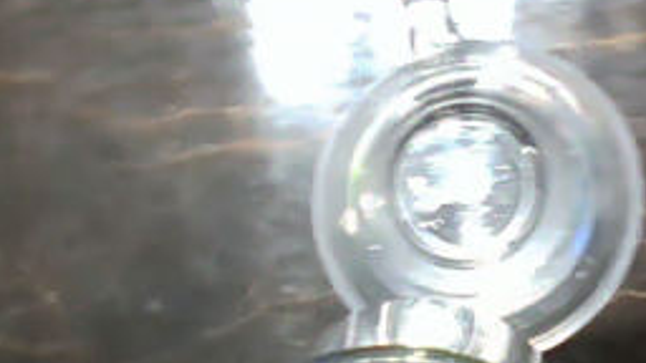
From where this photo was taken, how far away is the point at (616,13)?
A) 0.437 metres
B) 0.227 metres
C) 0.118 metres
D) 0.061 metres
A
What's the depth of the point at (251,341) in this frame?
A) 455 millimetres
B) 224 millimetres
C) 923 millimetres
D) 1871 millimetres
A
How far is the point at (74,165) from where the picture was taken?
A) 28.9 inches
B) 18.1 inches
B
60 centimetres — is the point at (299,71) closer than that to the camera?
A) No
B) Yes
B
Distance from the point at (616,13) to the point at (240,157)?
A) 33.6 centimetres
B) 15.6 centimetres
B
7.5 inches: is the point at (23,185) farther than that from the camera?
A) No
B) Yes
B
